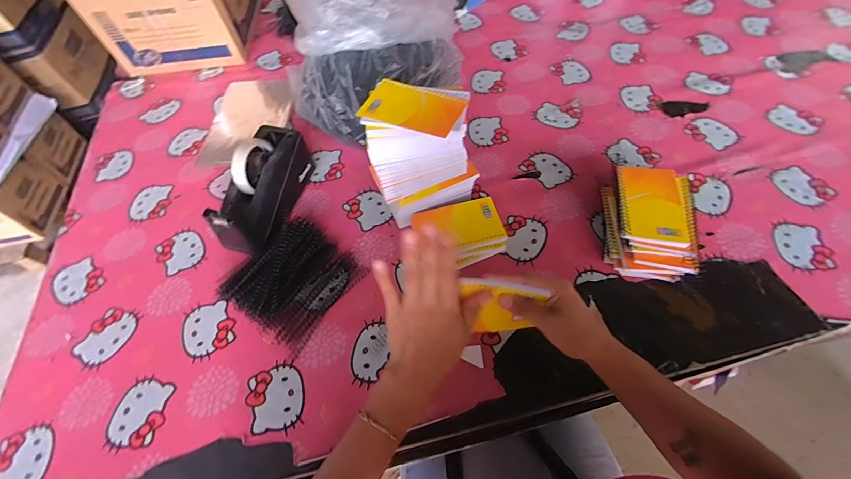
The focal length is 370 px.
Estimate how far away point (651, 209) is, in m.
0.516
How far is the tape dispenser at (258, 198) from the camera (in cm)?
59.6
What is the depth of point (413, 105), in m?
0.485
